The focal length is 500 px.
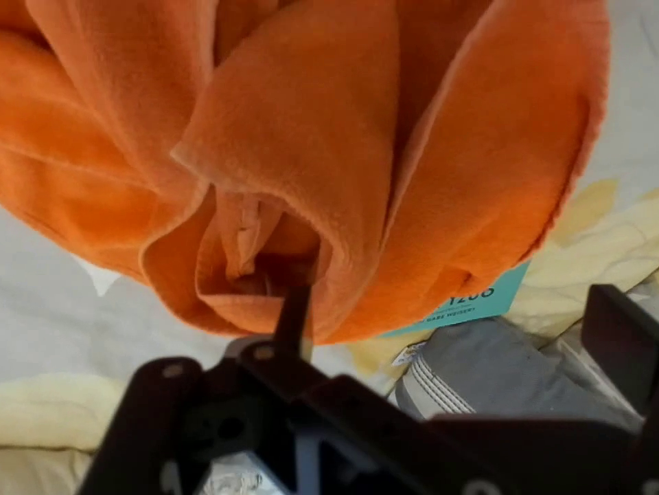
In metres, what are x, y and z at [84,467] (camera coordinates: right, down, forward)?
(-0.246, 0.221, 0.517)

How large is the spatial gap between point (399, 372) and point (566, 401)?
0.632 ft

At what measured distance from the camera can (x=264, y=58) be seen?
186 mm

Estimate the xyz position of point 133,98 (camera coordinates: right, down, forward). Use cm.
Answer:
(-7.8, -5.9, 20.5)

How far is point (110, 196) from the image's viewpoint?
331 mm

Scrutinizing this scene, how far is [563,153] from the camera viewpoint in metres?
0.249

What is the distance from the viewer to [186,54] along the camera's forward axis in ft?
0.651

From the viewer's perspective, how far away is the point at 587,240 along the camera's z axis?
52.6cm

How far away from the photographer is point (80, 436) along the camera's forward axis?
1.682 feet

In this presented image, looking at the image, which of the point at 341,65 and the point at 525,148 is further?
the point at 525,148

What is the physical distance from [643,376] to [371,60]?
149 mm

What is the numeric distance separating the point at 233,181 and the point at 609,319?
12.7 cm

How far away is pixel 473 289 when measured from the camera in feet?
1.032

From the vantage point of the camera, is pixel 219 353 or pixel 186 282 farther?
pixel 219 353

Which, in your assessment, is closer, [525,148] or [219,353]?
[525,148]

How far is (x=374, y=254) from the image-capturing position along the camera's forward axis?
21.6 cm

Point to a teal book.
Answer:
(487, 300)

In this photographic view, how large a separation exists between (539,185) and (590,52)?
6.5 cm
